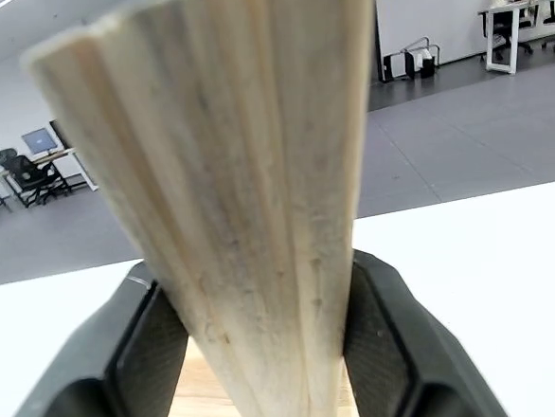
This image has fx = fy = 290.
Q: From this vantage point, how far off is the spot at <279, 314> (cm)?
A: 6.7
Q: Where along the depth axis is the spot at <332, 241>, counting from the camera (cm)?
A: 5.9
Q: Say the depth of the spot at <260, 280>. (in cm)
A: 6.2
